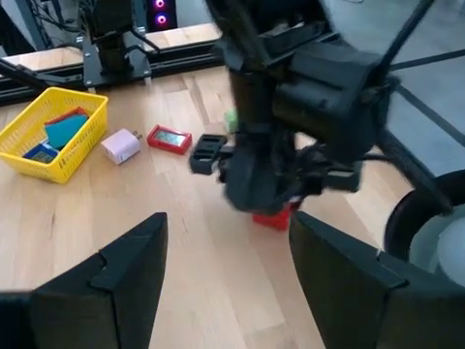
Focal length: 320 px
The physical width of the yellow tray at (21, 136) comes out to 15.4 centimetres.
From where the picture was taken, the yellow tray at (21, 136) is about 47.3 centimetres away.
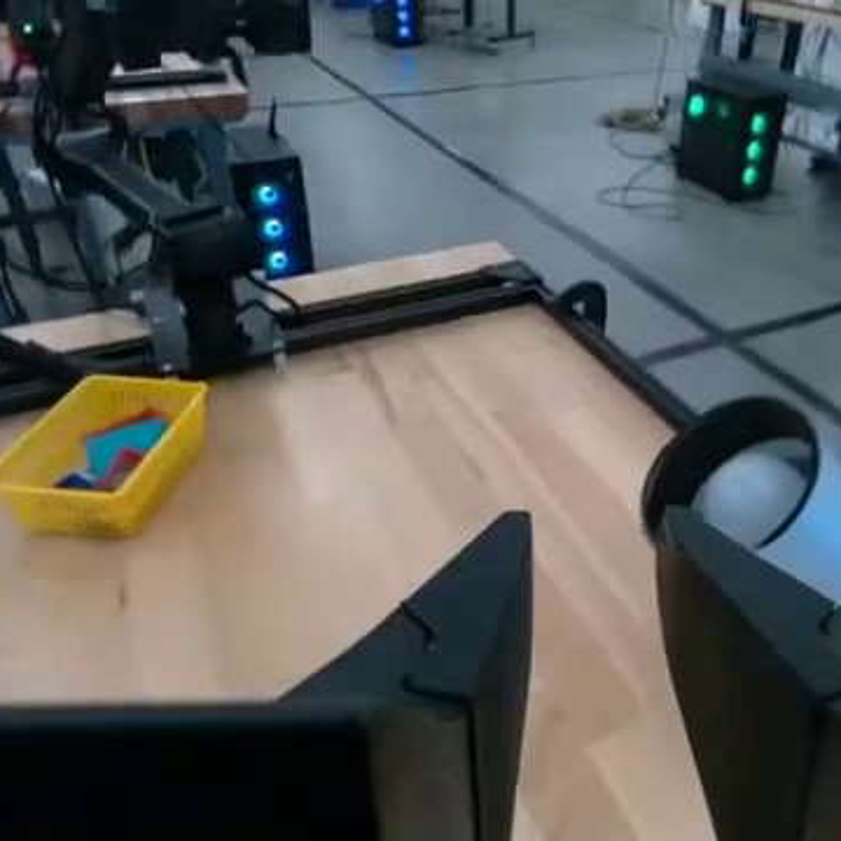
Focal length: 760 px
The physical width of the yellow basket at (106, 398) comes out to 16.2 centimetres.
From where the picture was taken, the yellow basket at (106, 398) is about 66.5 centimetres away.
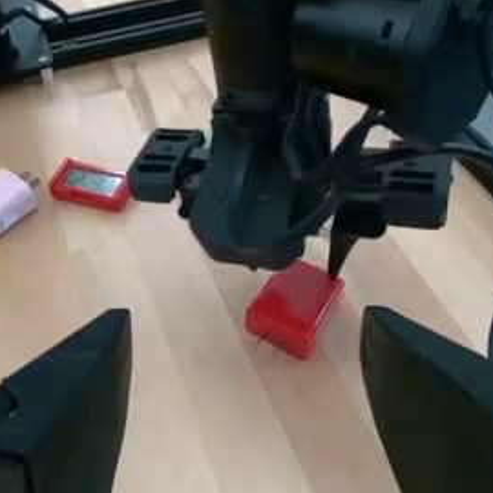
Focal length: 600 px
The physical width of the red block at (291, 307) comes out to 4.2 centimetres.
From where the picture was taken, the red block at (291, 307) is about 38.3 centimetres away.
